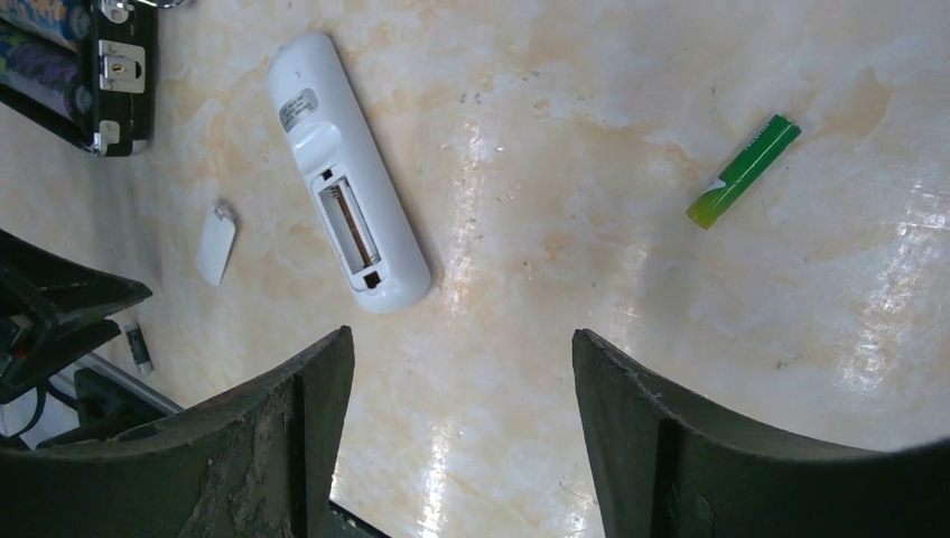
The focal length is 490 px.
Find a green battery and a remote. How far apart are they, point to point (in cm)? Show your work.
Green battery: pixel (744, 170), depth: about 16.5 cm
Remote: pixel (347, 172), depth: about 23.3 cm
Difference in the image plane: about 15.4 cm
Depth difference = 23.3 - 16.5 = 6.8 cm
Straight-line distance = sqrt(difference in the image plane^2 + depth difference^2) = sqrt(15.4^2 + 6.8^2) = 16.8 cm
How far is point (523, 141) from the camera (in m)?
0.21
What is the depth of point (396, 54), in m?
0.23
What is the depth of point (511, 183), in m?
0.21
